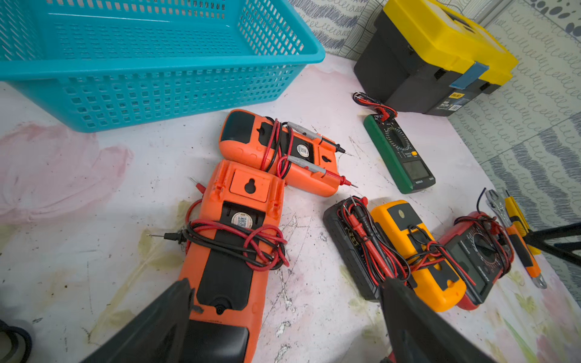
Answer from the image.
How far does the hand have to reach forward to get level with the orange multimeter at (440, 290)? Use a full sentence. Projected onto the approach axis, the distance from the fingertips to the orange multimeter at (440, 290) comes to 10.3 cm.
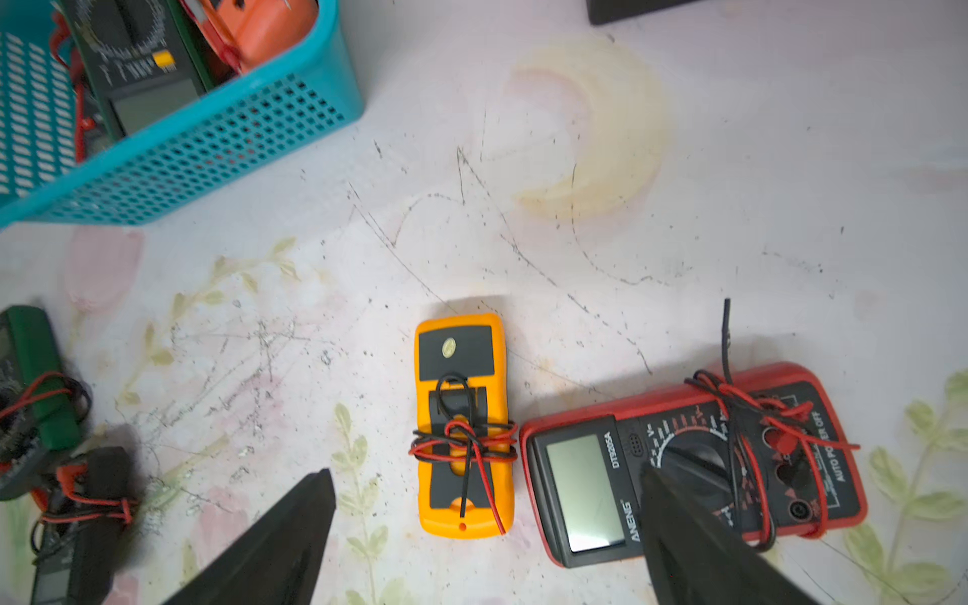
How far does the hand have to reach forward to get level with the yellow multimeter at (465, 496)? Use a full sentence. Projected onto the approach axis, the distance from the fingertips to the yellow multimeter at (465, 496) comes to 7.4 cm.
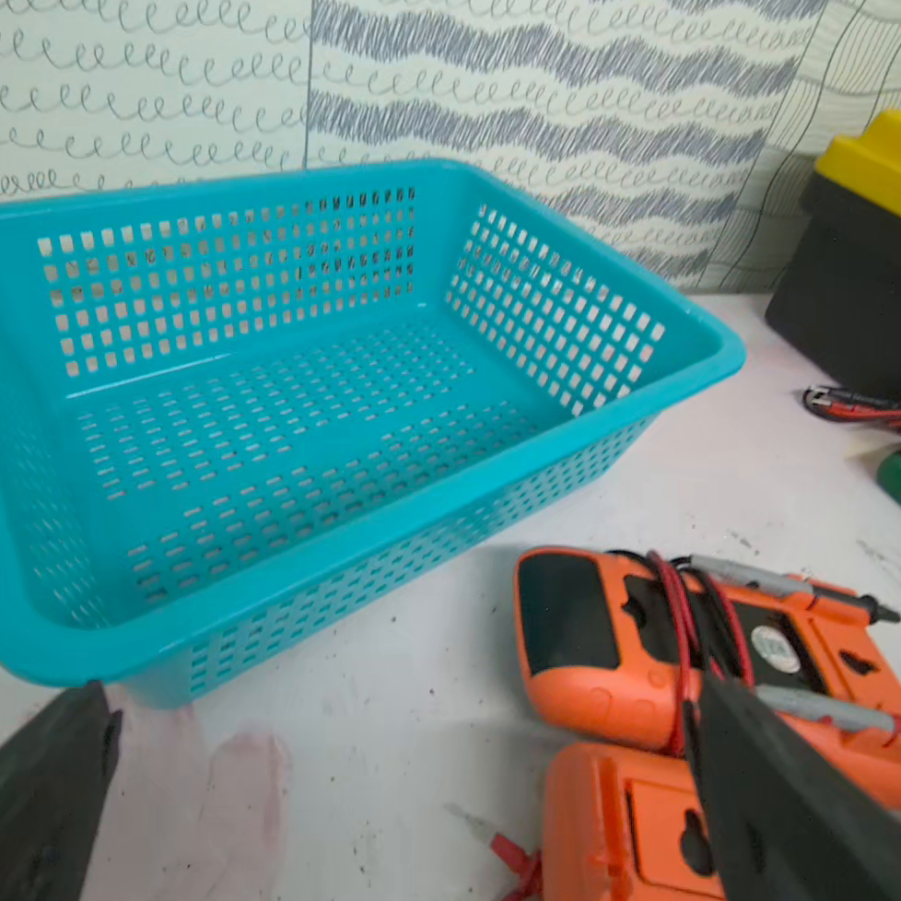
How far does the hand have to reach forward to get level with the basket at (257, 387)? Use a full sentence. Projected onto the approach axis, the distance from the fingertips to the basket at (257, 387) comes to 29.1 cm.
